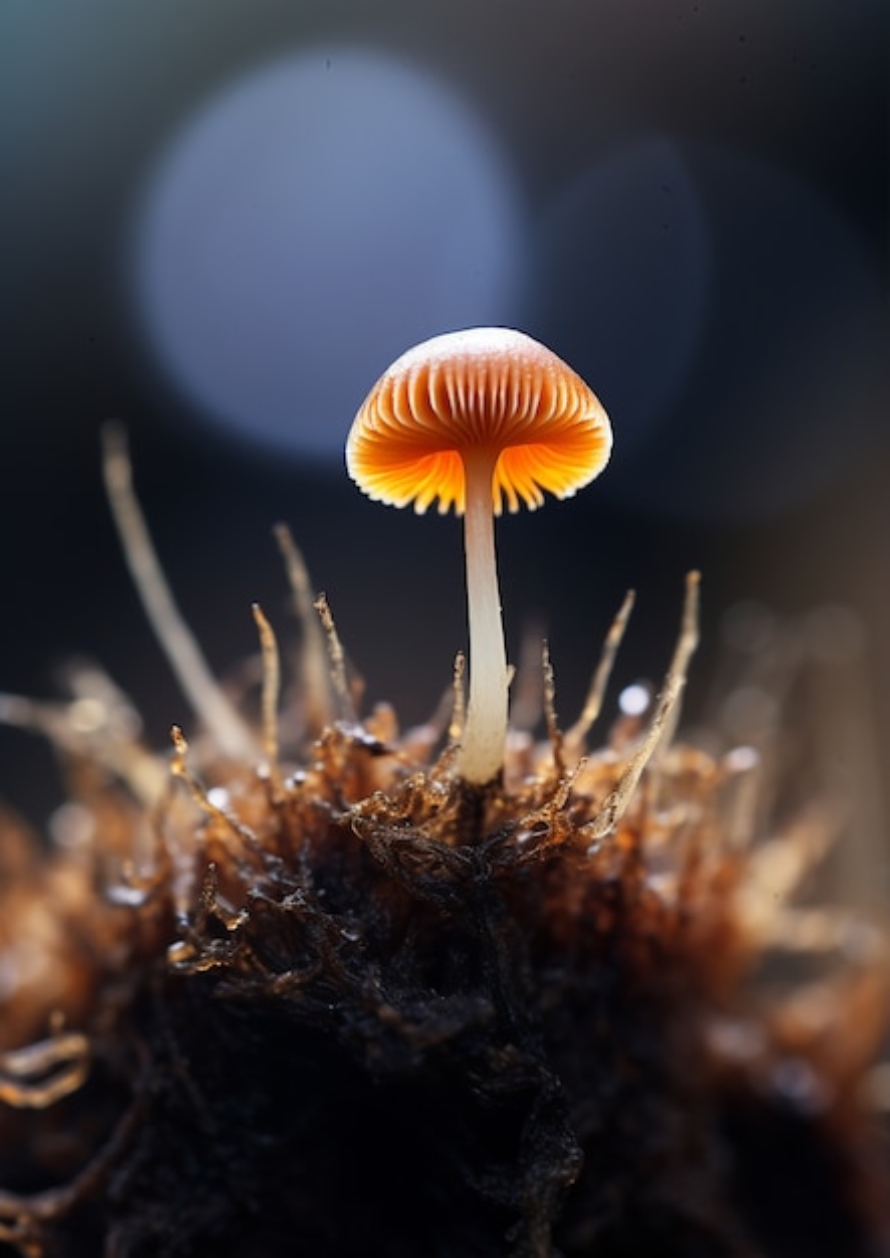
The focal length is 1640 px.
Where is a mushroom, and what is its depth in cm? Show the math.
Position in the image: (475, 469)
Edges: (479, 328), (483, 782)
Span in pixels = √((483 - 479)² + (782 - 328)²) = 454 px
True span ≈ 2.4 cm
Distance = focal length · true span / span in pixels = 1640 · 2.4 / 454 = 8.7 cm
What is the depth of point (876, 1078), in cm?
12.1
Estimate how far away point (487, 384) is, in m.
0.08
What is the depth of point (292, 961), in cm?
8.5
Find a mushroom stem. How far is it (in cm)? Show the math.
Position in the image: (483, 630)
Edges: (479, 449), (483, 782)
Span in pixels = √((483 - 479)² + (782 - 449)²) = 333 px
True span ≈ 1.7 cm
Distance = focal length · true span / span in pixels = 1640 · 1.7 / 333 = 8.4 cm
